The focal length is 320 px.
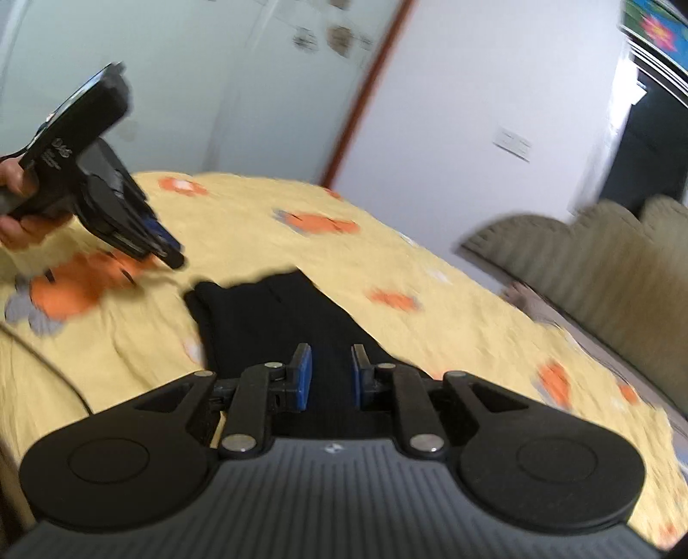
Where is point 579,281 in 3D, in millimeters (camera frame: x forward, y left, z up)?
(1090, -1006, 4)

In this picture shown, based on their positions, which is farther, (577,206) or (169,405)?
(577,206)

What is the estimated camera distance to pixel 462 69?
122.3cm

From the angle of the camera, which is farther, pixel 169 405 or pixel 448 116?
pixel 448 116

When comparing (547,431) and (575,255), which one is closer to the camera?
(547,431)

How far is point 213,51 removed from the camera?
2.643ft

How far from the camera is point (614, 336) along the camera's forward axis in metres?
1.045

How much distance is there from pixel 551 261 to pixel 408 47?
1264 millimetres

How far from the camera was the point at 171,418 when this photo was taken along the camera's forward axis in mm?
61

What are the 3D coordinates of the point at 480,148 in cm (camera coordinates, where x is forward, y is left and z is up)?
(123.9, -61.5, 59.5)

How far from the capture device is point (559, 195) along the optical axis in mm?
1125

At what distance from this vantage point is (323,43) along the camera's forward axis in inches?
45.66

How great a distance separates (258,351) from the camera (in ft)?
0.853

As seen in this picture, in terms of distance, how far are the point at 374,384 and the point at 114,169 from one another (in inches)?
10.22

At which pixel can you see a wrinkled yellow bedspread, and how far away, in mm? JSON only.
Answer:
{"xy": [241, 224], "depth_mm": 472}

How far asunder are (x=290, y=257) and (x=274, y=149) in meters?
1.064

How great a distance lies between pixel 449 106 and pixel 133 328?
152.0 cm

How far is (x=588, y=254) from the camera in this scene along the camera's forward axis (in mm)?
1048
